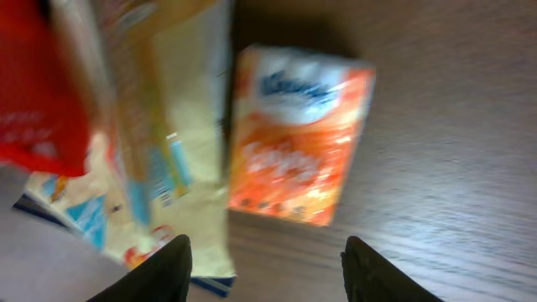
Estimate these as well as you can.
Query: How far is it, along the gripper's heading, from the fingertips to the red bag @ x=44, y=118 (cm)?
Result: 3.3
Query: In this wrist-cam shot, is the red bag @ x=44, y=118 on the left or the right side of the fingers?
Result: left
